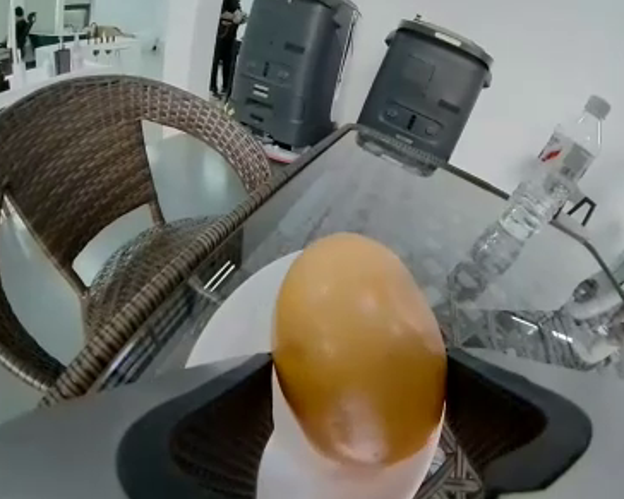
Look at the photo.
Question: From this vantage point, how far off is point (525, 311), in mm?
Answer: From the lens, point (525, 311) is about 215mm away.

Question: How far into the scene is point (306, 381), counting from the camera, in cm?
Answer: Point (306, 381) appears at a camera distance of 7.2cm.

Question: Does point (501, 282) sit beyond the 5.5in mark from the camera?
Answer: yes

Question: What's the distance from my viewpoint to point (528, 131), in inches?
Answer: Point (528, 131) has a depth from the camera of 57.8in.

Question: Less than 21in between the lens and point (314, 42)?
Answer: no

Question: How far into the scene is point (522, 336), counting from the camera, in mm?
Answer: The distance between the lens and point (522, 336) is 189mm.

